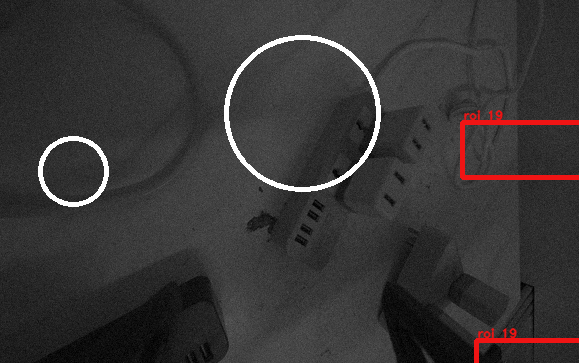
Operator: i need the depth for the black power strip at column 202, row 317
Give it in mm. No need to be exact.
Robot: 141 millimeters
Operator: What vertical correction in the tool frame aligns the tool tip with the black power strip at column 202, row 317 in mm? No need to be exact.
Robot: 56 millimeters down
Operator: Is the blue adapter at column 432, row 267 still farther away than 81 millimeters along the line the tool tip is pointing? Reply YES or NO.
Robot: YES
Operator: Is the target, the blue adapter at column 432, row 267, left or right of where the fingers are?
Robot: right
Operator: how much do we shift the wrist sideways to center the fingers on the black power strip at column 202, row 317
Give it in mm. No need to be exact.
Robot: 56 millimeters to the left
